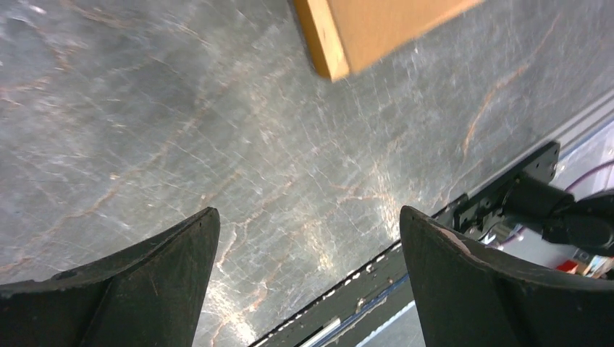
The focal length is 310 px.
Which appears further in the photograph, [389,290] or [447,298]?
[389,290]

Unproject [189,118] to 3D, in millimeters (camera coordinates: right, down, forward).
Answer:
(-77, -35, 196)

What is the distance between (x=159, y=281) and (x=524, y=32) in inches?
15.32

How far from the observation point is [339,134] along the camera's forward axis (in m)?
0.26

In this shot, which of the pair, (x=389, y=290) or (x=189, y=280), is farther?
(x=389, y=290)

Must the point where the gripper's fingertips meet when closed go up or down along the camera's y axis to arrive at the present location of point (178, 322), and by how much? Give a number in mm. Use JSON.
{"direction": "down", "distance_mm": 30}

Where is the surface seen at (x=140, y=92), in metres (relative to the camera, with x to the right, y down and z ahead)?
(-0.098, -0.047, 0.177)

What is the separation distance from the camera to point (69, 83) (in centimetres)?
16.0

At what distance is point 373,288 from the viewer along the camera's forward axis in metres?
0.37

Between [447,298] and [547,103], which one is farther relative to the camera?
[547,103]

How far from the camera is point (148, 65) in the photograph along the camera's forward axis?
174 millimetres

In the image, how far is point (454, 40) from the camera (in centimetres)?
27.6

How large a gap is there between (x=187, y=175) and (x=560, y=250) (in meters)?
0.73

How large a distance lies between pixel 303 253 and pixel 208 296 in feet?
0.29

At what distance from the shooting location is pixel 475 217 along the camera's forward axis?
39.9 cm

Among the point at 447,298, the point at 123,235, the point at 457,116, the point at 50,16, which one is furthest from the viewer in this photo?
the point at 457,116

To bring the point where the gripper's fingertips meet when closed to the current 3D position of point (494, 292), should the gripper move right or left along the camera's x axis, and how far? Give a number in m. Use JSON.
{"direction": "right", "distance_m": 0.044}

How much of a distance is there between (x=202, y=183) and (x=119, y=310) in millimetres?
151

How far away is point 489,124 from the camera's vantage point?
35.1 centimetres

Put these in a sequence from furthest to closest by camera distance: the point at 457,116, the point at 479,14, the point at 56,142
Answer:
1. the point at 457,116
2. the point at 479,14
3. the point at 56,142

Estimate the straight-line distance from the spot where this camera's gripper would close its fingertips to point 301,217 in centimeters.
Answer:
12.4

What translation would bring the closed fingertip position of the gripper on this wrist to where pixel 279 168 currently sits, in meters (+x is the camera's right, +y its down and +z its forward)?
(-0.023, -0.024, 0.092)

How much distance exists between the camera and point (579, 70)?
397 mm

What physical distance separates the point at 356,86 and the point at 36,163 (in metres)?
0.21

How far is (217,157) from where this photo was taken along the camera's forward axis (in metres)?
0.21

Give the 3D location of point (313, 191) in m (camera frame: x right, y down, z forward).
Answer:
(0.002, 0.014, 0.267)

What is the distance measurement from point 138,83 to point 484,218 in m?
0.41
